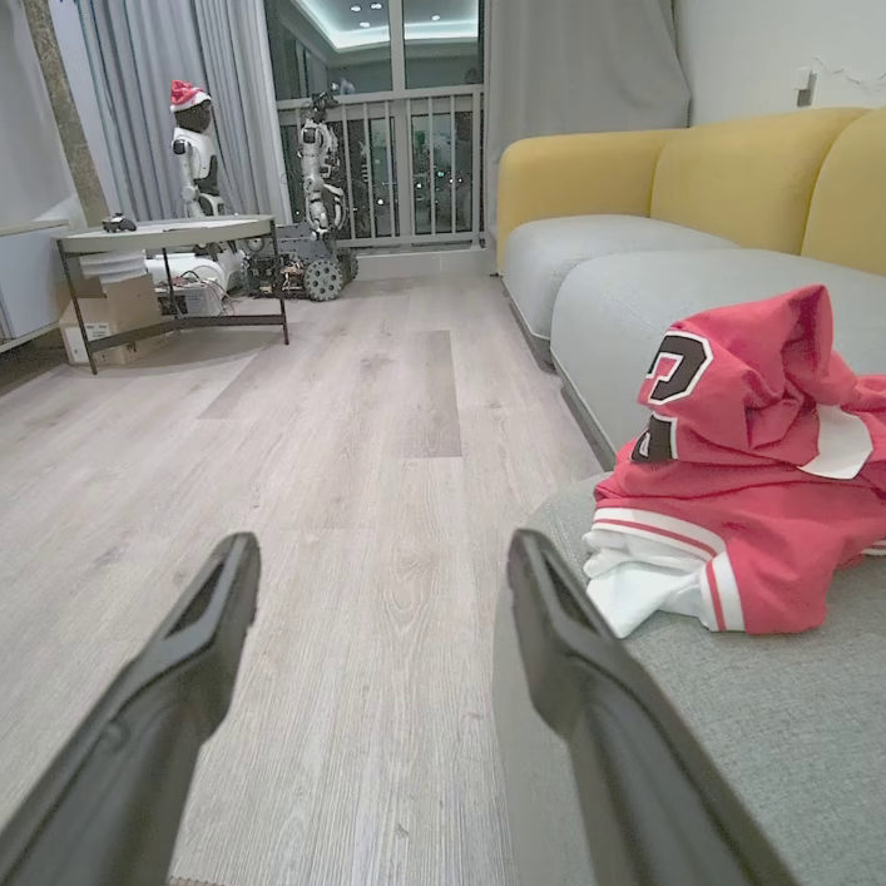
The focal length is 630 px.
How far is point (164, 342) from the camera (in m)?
2.626
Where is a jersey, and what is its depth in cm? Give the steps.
Pixel: (795, 468)
Edge pixels: (654, 359), (831, 576)
Apparent size = sqrt((831 - 654)^2 + (576 - 359)^2) = 280 px
Physical size: about 15.2 cm
Distance from the camera = focal length * physical size / apparent size = 630 * 15.2 / 280 = 34.2 cm
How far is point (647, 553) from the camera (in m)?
0.392
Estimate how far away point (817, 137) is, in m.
1.553
